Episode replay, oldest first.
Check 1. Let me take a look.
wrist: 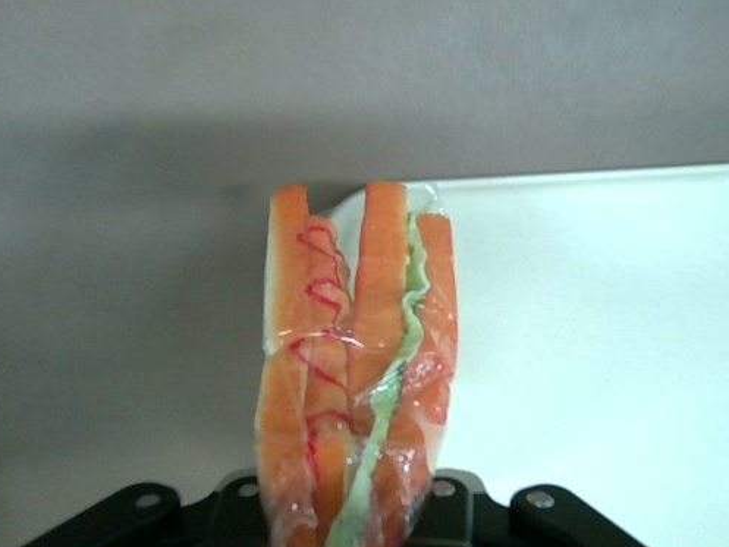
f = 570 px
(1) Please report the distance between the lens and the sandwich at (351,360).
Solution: approximately 12 cm
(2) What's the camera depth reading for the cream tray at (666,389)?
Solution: approximately 26 cm
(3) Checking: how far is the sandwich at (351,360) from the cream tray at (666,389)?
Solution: approximately 21 cm
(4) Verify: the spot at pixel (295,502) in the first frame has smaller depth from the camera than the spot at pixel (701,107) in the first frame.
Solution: yes
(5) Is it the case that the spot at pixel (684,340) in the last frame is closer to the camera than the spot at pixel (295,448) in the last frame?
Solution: no
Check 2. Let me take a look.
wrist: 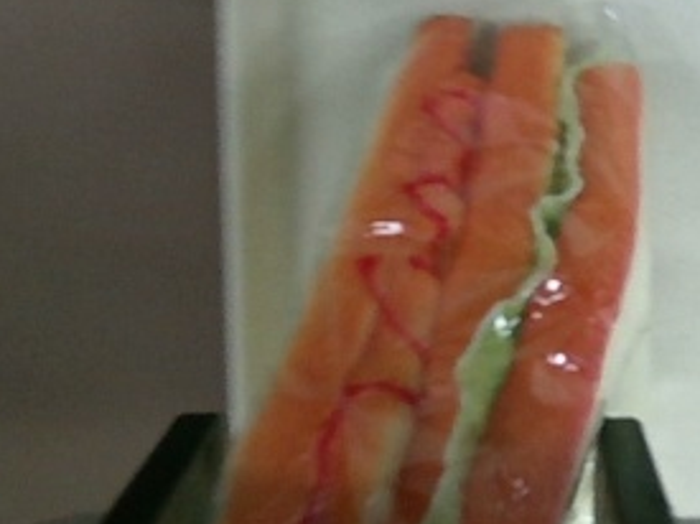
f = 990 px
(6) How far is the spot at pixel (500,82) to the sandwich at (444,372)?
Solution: approximately 6 cm
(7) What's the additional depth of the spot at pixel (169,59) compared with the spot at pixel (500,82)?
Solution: approximately 4 cm
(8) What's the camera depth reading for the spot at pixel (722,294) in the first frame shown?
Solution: approximately 25 cm
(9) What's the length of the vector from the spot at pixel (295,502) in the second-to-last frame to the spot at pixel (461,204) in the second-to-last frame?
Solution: approximately 16 cm
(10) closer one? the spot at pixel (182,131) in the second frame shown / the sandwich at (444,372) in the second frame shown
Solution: the sandwich at (444,372) in the second frame shown
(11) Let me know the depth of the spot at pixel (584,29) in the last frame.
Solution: approximately 19 cm
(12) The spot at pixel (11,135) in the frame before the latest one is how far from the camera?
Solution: approximately 23 cm
